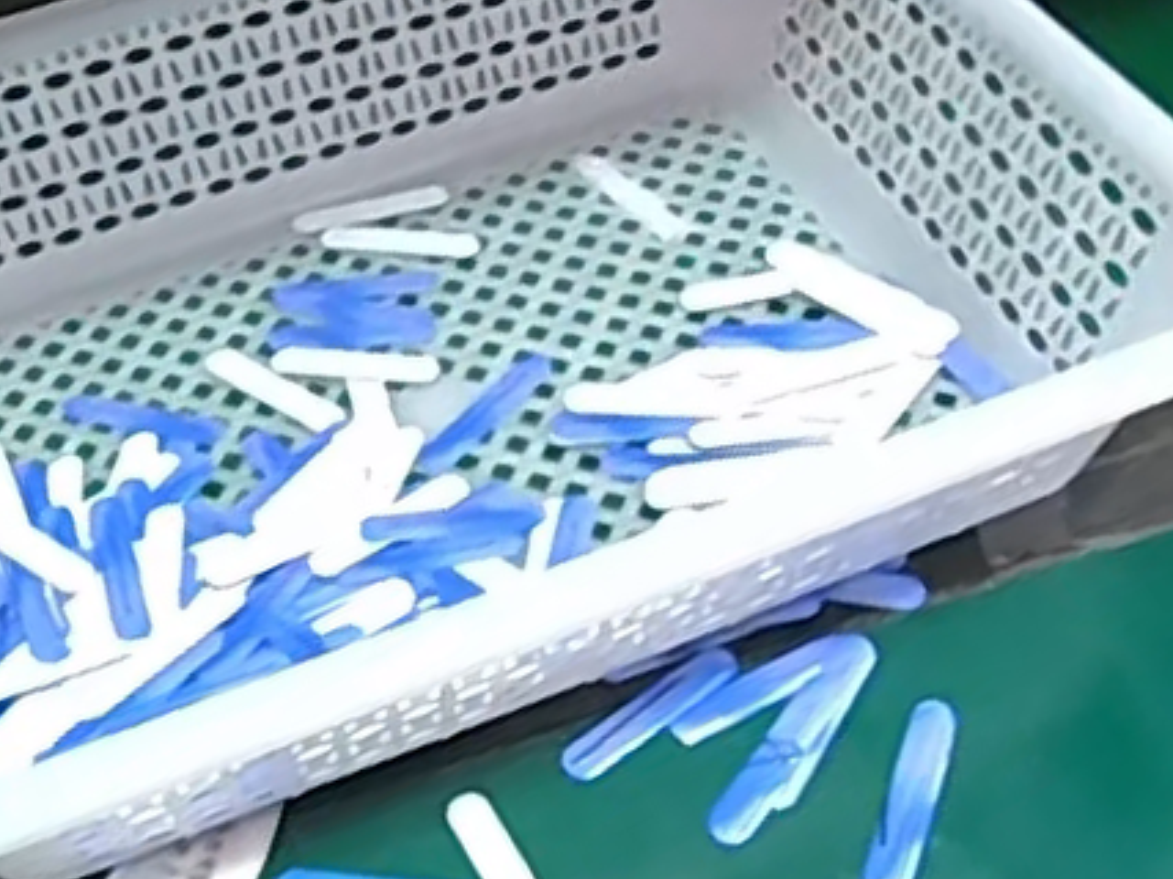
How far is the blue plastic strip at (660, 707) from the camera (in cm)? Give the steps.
Edge pixels: (565, 773), (732, 654)
Actual size ≈ 5.1 cm
Apparent size = √((732 - 565)² + (773 - 654)²) = 205 px
Focal length ≈ 1580 px
Depth = focal length · actual size / apparent size = 1580 · 5.1 / 205 = 39.3 cm
